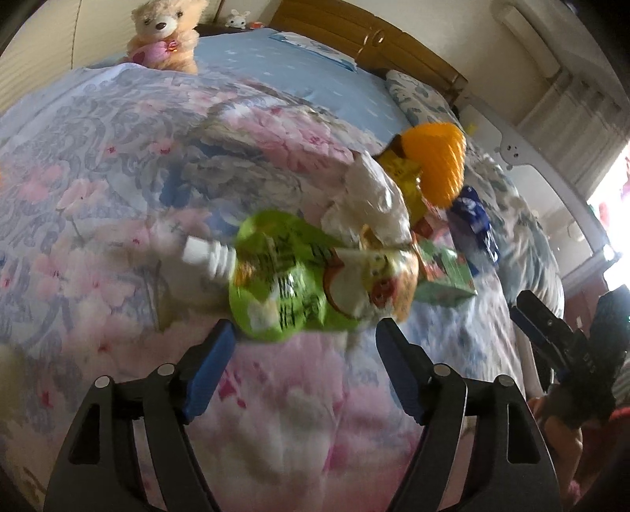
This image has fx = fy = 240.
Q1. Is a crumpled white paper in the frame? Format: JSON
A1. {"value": true}

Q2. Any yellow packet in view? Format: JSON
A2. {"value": true}

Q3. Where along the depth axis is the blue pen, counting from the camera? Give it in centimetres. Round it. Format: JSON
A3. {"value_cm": null}

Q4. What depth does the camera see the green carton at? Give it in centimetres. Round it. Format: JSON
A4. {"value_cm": 18}

